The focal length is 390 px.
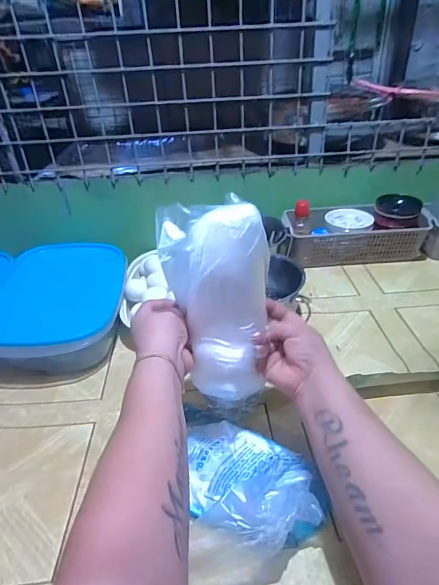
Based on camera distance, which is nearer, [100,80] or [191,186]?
[100,80]

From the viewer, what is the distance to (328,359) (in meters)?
0.459

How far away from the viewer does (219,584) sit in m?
0.373

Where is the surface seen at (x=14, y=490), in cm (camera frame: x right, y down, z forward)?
(-25.6, 24.8, 47.7)

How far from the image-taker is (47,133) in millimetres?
770

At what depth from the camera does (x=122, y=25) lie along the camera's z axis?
0.687m

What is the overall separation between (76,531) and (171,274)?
0.875ft

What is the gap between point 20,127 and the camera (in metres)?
0.762

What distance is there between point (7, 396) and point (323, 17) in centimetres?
83.4

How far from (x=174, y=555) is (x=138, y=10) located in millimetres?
785

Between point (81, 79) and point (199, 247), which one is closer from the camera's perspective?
point (199, 247)

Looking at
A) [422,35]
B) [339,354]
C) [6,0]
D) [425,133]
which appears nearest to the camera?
[339,354]

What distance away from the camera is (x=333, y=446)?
369 millimetres

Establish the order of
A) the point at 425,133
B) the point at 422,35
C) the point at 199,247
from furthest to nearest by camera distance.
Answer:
1. the point at 422,35
2. the point at 425,133
3. the point at 199,247

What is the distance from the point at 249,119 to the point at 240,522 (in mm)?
697

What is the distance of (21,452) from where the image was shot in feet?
1.730

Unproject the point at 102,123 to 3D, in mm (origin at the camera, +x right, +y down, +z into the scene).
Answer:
(-225, -324, 767)

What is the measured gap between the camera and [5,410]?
0.593m

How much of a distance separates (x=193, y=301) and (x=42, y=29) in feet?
1.876

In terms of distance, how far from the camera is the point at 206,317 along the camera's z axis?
0.457m

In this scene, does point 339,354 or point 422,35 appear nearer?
point 339,354

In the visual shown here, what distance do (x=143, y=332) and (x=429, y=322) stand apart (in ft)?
1.572

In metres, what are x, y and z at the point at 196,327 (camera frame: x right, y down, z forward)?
(-0.028, 0.043, 0.469)
